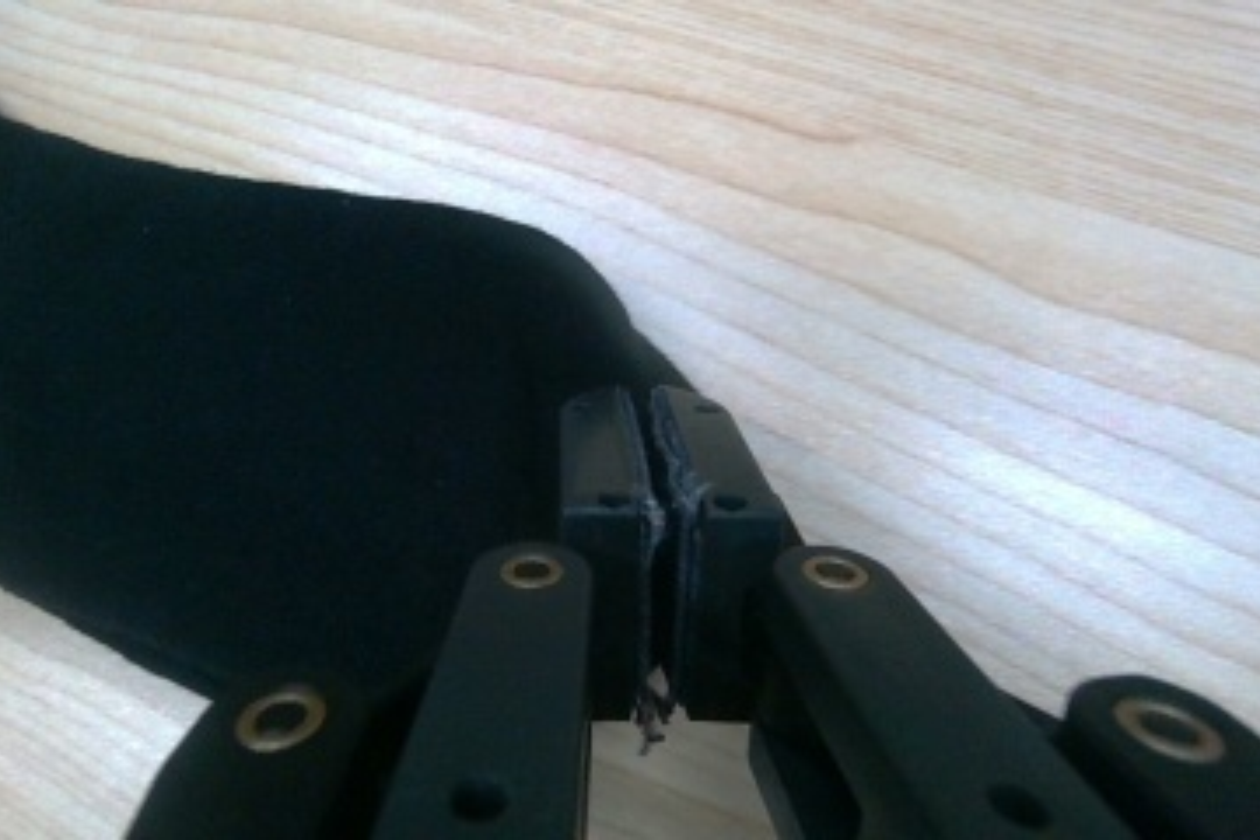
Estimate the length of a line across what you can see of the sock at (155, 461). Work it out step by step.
True span ≈ 8.7 cm
Opposite edges: (95, 634), (255, 182)
Span in the image = √((255 − 95)² + (634 − 182)²) = 479 px
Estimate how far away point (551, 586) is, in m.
0.07
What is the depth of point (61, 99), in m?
0.17
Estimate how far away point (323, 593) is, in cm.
9.9
